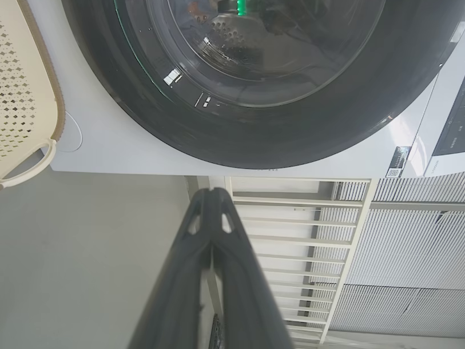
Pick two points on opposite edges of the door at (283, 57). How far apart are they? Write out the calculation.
Real size ≈ 42.4 cm
Edge pixels: (85, 57), (446, 57)
Size in the image = 446 − 85 = 361 px
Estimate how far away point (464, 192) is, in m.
1.36
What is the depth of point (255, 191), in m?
1.66
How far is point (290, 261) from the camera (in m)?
1.85
